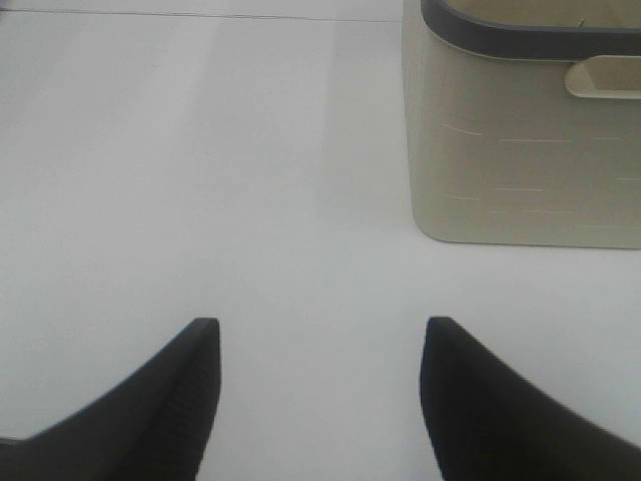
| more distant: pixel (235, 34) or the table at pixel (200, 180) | pixel (235, 34) |
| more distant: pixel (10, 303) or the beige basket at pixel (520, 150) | pixel (10, 303) |
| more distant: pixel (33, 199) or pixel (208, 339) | pixel (33, 199) |
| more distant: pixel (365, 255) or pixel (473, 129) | pixel (365, 255) |
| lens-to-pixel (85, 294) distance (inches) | 16.0 |
